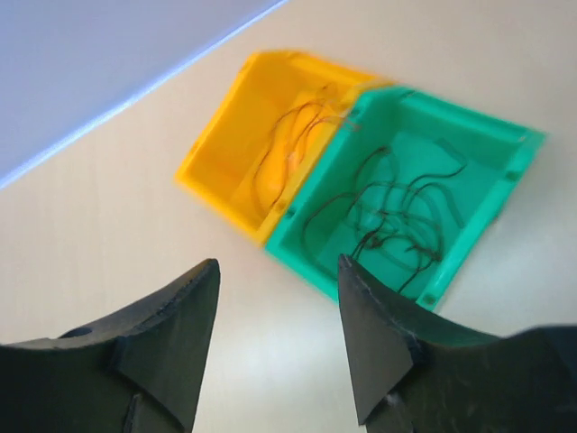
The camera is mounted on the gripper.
1. From where this photo was taken, how far away is pixel (357, 234)? (Unit: cm) Tell me briefly.
About 31.3 centimetres.
2. How far from the camera would you say pixel (560, 16) is? (Unit: cm) Tell me briefly.
About 28.8 centimetres from the camera.
3. checking depth order, pixel (351, 120) or pixel (139, 318) nearer the camera? Answer in a sentence.
The closer one is pixel (139, 318).
4. Pixel (179, 54) from pixel (221, 167), distance? (Unit: cm) Tell me briefly.
Close to 24.2 centimetres.
5. Give an estimate of the distance between pixel (139, 318) and pixel (351, 120). (Unit: cm) Tell me briefly.
Around 22.3 centimetres, point to point.
6. Find the distance between pixel (221, 167) and the camera. (Unit: cm) Answer in a sentence.
Pixel (221, 167) sits about 33.7 centimetres away.
7. does pixel (179, 54) exceed 30 centimetres in distance from the camera
True or false?
true
